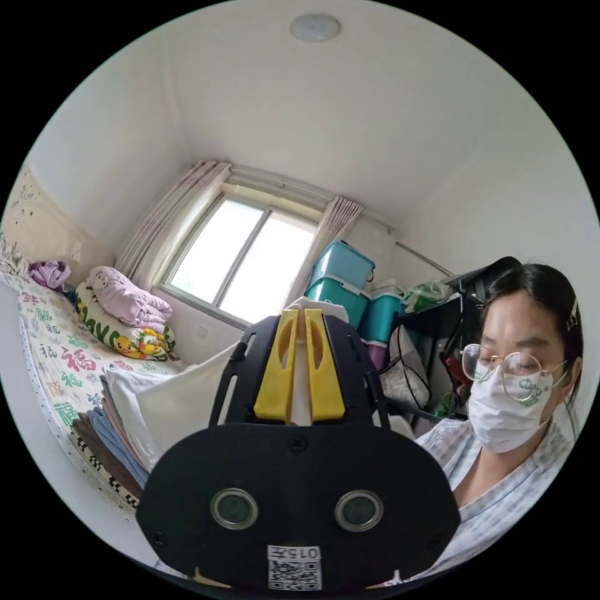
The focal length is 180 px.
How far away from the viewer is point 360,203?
6.954ft

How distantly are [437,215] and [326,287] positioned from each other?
1.575 meters

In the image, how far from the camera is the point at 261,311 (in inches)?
74.17

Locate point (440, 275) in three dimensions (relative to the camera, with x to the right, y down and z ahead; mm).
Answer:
(1253, -274, 1308)

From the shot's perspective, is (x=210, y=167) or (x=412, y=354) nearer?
(x=412, y=354)

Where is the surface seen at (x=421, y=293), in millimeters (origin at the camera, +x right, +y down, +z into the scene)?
(630, -63, 814)

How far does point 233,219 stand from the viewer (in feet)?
6.983

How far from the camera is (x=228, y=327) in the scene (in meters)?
1.625

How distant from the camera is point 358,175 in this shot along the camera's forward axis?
172.8cm

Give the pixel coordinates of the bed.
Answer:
(56, 350)

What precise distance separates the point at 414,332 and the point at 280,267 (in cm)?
155.8

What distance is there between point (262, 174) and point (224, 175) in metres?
0.548

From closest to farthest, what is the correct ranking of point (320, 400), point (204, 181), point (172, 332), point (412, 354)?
point (320, 400)
point (412, 354)
point (172, 332)
point (204, 181)

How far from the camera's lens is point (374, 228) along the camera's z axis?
7.313 ft

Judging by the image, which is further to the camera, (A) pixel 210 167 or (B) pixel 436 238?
(A) pixel 210 167

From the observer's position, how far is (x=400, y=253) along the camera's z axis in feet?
6.793

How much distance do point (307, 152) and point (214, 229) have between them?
1.540 metres

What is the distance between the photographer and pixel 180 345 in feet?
4.855
